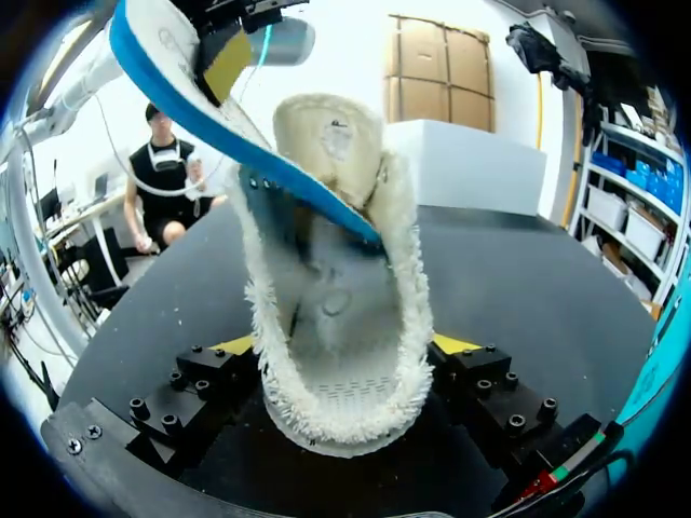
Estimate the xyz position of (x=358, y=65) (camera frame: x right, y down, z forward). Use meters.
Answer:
(0.091, -1.270, 1.125)

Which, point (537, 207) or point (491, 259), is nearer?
point (491, 259)

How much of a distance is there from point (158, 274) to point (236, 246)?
3.92 inches

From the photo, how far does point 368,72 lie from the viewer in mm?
1155

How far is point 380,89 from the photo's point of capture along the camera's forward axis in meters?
1.215

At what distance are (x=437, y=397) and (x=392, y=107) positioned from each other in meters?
1.477

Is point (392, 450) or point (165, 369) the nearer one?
point (392, 450)

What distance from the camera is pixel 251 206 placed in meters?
0.091

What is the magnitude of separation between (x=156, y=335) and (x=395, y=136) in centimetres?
54.5

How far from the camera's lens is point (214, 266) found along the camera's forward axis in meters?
0.201

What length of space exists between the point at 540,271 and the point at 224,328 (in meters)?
0.307

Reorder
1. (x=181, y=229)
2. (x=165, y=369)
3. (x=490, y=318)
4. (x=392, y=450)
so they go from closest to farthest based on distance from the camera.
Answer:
(x=392, y=450), (x=165, y=369), (x=490, y=318), (x=181, y=229)

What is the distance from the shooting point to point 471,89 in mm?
1067

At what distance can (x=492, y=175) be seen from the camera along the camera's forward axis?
0.325 meters

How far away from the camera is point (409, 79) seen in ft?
3.511

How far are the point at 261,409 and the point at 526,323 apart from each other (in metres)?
0.185

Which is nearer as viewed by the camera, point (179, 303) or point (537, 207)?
point (179, 303)

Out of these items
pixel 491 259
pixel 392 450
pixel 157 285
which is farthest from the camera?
pixel 491 259

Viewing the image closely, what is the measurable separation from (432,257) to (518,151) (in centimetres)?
31.1

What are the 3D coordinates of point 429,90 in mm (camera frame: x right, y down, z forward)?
(532, -1056, 1098)

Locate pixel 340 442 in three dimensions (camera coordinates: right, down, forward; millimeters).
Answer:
(-2, 66, 61)

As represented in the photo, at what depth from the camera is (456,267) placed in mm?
199

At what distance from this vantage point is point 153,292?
159 mm
